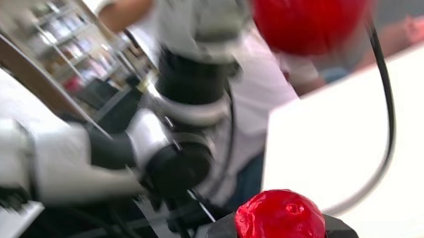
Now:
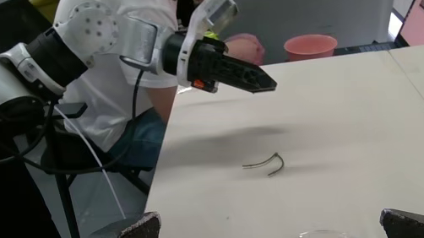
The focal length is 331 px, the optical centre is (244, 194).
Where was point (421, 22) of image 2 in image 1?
out of view
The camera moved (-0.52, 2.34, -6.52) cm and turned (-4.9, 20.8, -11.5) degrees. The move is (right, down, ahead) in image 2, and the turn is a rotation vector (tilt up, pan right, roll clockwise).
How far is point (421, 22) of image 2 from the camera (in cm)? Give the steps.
Same point in image 1: out of view, so can't triangulate
Depth by eye ≈ 93.6 cm
